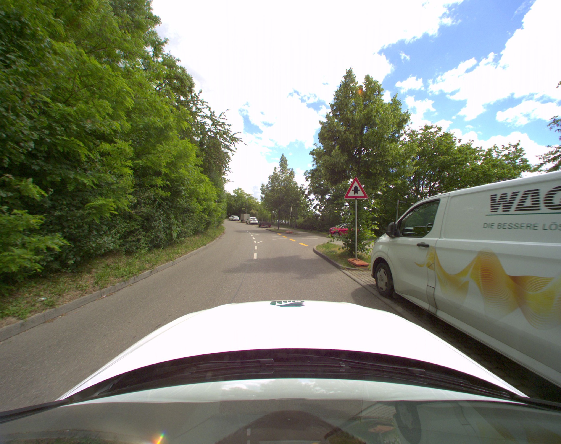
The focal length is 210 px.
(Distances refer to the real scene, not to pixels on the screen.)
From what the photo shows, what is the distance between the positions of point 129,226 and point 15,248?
9.29ft

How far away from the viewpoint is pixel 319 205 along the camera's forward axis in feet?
79.5

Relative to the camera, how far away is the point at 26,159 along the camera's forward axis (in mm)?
3036

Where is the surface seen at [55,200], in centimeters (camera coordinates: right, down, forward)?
(-416, -36, 381)

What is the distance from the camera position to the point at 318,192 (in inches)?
988

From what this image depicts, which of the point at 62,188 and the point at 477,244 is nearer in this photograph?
the point at 477,244

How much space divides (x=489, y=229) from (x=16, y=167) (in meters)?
6.67

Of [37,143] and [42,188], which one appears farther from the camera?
[42,188]

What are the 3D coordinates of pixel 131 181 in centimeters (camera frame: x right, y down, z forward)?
(-390, -98, 537)

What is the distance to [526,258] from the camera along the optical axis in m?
1.77

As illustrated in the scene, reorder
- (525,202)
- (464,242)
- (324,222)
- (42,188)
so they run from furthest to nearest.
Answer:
(324,222) > (42,188) > (464,242) > (525,202)

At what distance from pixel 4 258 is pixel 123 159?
7.70 ft

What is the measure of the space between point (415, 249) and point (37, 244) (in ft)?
18.9

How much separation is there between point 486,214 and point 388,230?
1.65 metres

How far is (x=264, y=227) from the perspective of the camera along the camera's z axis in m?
34.2

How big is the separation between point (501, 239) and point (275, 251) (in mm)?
9084

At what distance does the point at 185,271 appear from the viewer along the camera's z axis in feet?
20.8

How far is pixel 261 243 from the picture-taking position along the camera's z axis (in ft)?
46.9

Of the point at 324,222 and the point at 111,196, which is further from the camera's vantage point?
the point at 324,222

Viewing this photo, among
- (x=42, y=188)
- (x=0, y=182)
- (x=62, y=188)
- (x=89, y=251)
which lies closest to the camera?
(x=0, y=182)

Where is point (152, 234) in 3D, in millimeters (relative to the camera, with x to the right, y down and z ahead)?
(-4211, 431, 6716)

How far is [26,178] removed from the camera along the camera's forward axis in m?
2.97

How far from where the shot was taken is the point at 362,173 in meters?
8.93
